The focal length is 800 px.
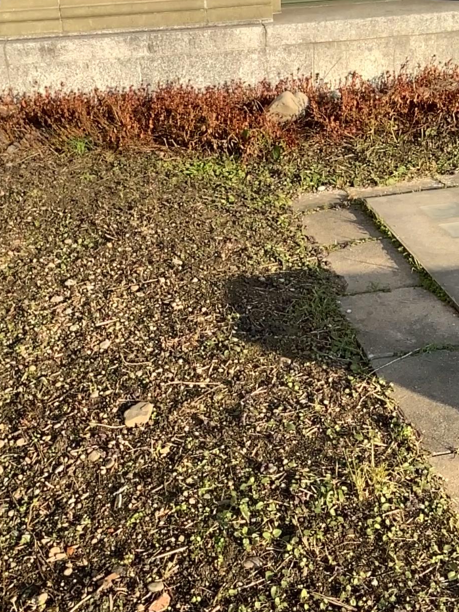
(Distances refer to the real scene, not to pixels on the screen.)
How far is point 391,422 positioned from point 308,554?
0.60 m

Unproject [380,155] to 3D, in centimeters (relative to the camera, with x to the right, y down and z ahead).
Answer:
(88, -88, 464)

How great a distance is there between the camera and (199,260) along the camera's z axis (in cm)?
339

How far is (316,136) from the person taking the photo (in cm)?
482

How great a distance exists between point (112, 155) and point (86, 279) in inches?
69.3

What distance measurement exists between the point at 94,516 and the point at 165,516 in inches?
6.9

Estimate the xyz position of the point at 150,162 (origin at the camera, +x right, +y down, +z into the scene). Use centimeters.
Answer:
(-46, -84, 469)

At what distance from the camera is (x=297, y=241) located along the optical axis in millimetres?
3580

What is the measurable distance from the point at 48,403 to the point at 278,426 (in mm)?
700

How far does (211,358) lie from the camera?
263 centimetres

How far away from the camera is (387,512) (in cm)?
193

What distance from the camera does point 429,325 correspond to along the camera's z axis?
109 inches

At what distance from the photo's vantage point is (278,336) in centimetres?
277

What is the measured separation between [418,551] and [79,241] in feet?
7.43

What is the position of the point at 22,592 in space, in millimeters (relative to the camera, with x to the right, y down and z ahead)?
(-445, 616, 1747)

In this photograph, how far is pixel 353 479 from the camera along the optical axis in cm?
204

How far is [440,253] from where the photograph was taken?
3309mm

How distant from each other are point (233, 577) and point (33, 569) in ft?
1.47
